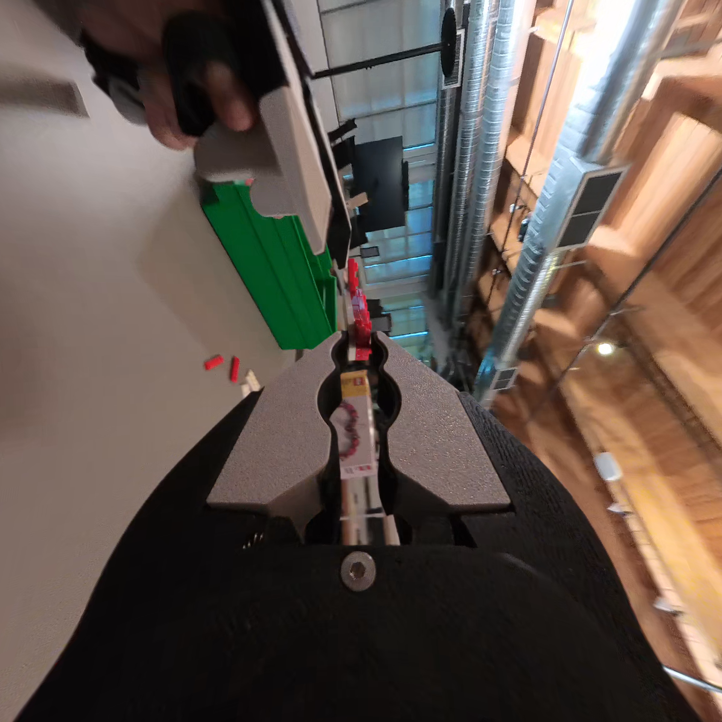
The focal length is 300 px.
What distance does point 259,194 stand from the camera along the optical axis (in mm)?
198

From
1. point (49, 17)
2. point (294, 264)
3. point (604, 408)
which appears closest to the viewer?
point (49, 17)

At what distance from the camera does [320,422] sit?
0.084 meters

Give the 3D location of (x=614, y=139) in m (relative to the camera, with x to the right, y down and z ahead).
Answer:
(1.762, -1.540, 2.105)

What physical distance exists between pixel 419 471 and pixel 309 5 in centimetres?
752.4

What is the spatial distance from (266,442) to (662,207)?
3.750 meters

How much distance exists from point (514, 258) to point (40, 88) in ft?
17.827

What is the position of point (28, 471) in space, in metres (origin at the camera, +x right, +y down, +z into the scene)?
(-0.166, 0.055, 0.151)

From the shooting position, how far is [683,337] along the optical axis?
2.290m

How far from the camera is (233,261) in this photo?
40.6 centimetres

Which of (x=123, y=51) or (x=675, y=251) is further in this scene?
(x=675, y=251)

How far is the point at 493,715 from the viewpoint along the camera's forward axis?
3.7 centimetres

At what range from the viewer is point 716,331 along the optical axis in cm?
225.3

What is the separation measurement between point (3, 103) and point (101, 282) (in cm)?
9.8

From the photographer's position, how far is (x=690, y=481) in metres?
2.634

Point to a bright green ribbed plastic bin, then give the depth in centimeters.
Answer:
(273, 266), 40.7 centimeters

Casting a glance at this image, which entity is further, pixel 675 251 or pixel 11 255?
pixel 675 251

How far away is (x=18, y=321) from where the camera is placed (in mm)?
157

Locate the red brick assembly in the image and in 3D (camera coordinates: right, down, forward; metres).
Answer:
(357,308), at (-0.002, -0.026, 0.148)
